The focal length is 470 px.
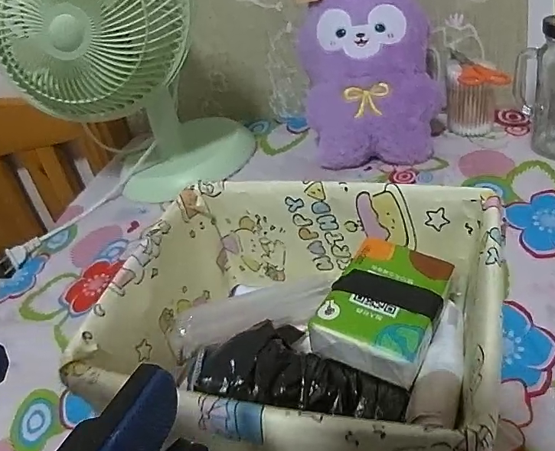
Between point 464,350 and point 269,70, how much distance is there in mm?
463

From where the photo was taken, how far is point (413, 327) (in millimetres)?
205

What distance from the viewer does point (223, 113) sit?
25.13 inches

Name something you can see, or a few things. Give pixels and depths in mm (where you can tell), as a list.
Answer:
- purple plush toy (370,73): 431 mm
- green tissue pack (382,310): 213 mm
- clear plastic packet (248,310)

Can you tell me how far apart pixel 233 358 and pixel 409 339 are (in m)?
0.081

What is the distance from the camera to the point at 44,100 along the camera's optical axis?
1.392 feet

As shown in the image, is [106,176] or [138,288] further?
[106,176]

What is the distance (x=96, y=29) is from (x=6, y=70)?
0.132 meters

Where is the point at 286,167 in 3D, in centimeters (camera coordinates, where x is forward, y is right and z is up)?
(50.7, 0.9, 6.2)

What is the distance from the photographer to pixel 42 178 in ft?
2.485

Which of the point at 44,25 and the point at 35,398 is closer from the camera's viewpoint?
the point at 35,398

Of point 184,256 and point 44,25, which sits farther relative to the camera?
point 44,25

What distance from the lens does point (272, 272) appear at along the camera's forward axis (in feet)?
1.049

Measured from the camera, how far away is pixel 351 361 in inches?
8.33

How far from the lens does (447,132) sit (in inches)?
19.52

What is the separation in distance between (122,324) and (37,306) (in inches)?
8.91

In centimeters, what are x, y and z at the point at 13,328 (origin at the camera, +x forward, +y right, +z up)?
(39.1, -25.5, -9.3)

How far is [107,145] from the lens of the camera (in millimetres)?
659
